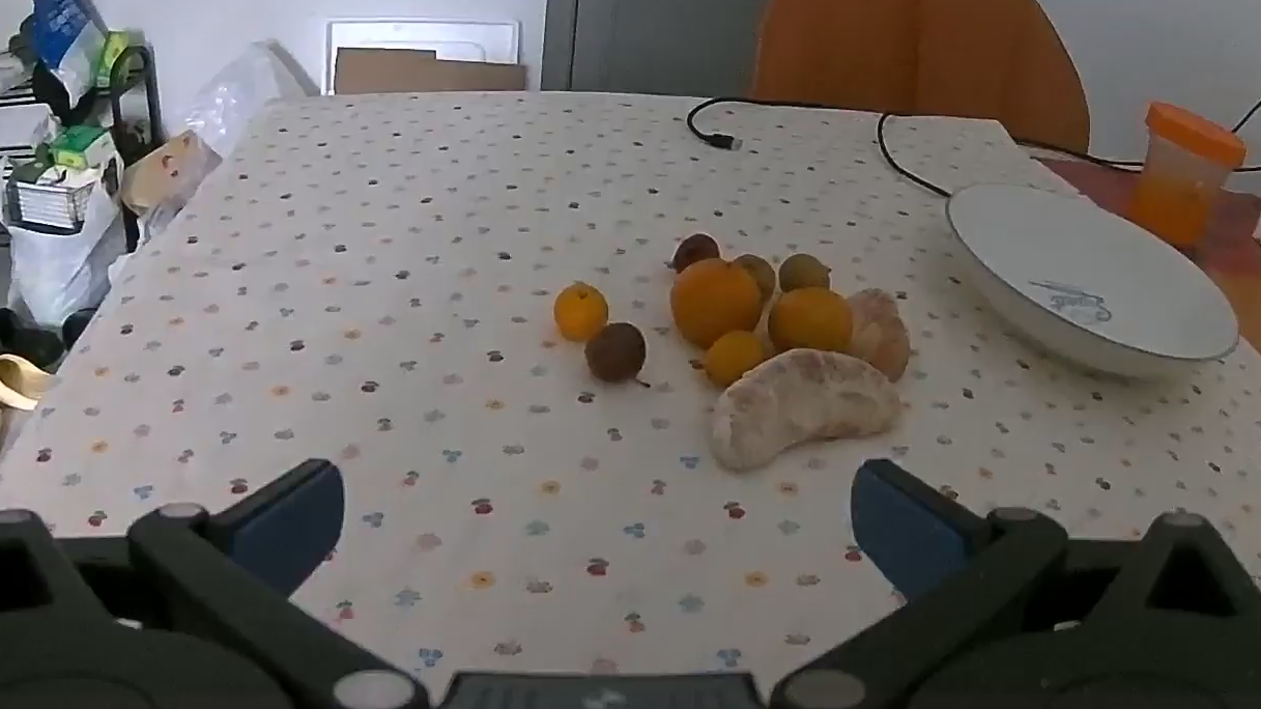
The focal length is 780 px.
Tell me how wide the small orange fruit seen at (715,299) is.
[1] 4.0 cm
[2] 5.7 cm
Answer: [1] 4.0 cm
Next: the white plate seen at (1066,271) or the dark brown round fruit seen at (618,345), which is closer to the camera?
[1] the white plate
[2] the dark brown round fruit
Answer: [2] the dark brown round fruit
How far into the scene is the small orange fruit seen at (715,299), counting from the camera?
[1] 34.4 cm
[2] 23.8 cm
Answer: [1] 34.4 cm
